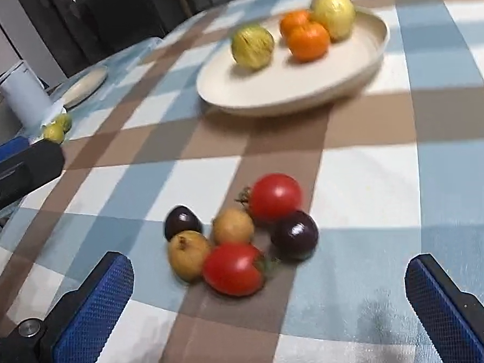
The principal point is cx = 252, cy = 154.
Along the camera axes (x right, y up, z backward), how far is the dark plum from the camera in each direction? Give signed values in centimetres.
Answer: 1.3, -3.5, -16.7
